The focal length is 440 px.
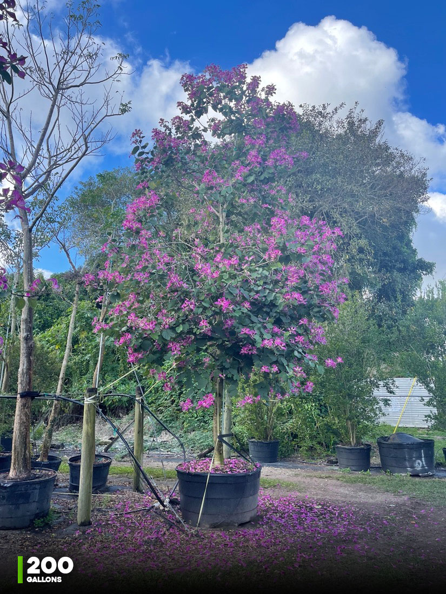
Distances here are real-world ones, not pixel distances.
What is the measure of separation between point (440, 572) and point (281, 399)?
21.1 ft

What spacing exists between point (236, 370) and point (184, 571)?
1671 millimetres

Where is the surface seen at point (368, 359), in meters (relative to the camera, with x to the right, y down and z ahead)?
(2.91, 1.26, 8.88)

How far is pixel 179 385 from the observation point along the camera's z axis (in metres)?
4.57

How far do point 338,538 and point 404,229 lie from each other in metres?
15.6

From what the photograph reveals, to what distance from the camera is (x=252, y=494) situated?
435cm

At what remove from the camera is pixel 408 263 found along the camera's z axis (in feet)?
58.4

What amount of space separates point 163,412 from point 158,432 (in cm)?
77

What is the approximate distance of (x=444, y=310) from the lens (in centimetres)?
891

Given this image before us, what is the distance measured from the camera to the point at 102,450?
9.26 meters

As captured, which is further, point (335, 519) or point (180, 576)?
point (335, 519)

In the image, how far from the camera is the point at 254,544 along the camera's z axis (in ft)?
12.4

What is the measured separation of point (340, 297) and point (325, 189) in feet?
39.4

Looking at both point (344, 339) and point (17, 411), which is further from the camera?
point (344, 339)

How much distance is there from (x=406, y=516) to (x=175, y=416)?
7.68m

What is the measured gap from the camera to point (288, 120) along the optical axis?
5445 millimetres

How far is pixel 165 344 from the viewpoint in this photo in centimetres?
443

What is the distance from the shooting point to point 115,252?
4406 mm

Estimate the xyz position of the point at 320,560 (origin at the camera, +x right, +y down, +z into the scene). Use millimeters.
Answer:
(751, 2038, 3426)

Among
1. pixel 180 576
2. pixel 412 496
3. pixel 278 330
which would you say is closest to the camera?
pixel 180 576

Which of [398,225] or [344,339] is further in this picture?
[398,225]

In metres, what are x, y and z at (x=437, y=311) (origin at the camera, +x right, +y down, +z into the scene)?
(4.30, 0.30, 8.91)

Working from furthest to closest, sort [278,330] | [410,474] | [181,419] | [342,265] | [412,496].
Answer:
[342,265]
[181,419]
[410,474]
[412,496]
[278,330]
